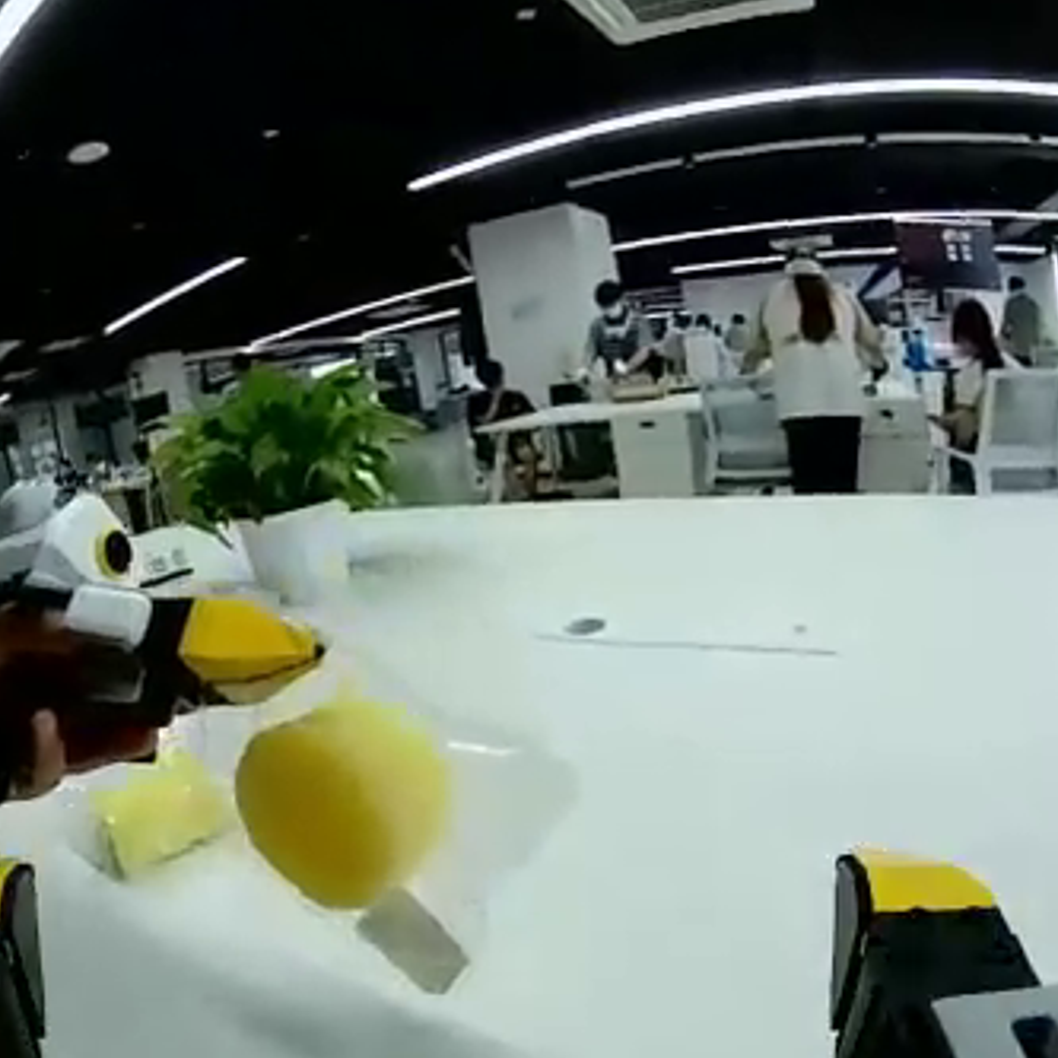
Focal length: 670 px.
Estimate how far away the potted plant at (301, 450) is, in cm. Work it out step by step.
Physical size ~ 27.0 cm
Edges: (238, 526), (363, 378)
Size in the image = sqrt((363 - 238)**2 + (526 - 378)**2) = 194 px
Distance = focal length * physical size / size in the image = 670 * 27.0 / 194 = 93.2 cm
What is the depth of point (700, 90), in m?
2.831
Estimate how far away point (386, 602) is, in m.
0.861
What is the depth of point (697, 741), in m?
0.426
